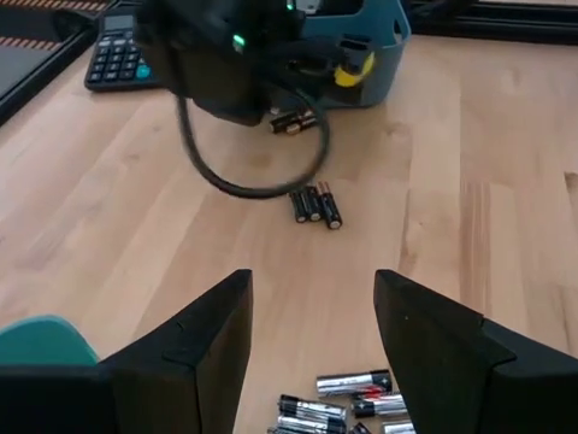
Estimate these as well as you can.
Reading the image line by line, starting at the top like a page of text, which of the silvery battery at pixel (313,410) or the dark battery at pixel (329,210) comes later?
The silvery battery.
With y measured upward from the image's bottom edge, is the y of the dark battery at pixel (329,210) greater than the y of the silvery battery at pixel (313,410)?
Yes.
